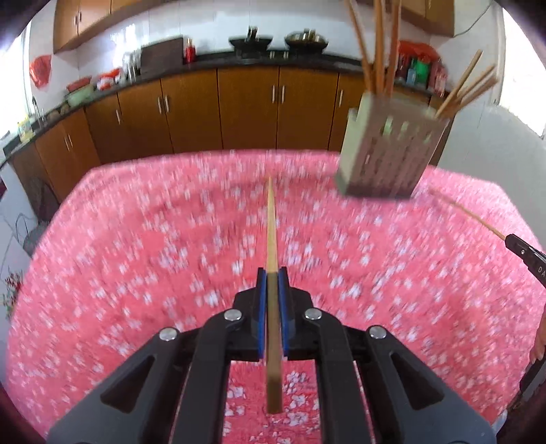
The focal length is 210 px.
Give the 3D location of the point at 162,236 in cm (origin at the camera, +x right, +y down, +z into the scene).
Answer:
(-12.6, 1.6, 21.7)

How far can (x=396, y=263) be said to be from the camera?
0.201 m

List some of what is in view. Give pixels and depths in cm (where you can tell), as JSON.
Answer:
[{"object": "grey perforated utensil holder", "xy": [386, 154], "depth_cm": 22.9}, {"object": "white wall", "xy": [495, 143]}, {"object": "red floral tablecloth", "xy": [137, 256], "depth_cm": 19.5}, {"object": "bamboo chopstick", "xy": [271, 222]}]

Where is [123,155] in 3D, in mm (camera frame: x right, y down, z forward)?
(-1221, -556, 1340)

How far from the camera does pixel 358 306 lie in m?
0.169

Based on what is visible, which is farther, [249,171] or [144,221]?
[249,171]

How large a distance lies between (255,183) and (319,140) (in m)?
1.294

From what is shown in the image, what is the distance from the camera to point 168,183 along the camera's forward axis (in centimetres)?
28.7

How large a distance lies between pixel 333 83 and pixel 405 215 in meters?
1.234

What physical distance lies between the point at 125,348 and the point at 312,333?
0.170 m

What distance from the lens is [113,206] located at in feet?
0.819

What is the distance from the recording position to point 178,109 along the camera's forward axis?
1.161 meters

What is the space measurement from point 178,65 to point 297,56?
97.7 cm

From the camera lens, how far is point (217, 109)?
1.198 m

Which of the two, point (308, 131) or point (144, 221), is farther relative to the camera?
point (308, 131)

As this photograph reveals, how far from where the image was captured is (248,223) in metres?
0.237

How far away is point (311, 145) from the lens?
143.9cm

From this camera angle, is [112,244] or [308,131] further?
[308,131]
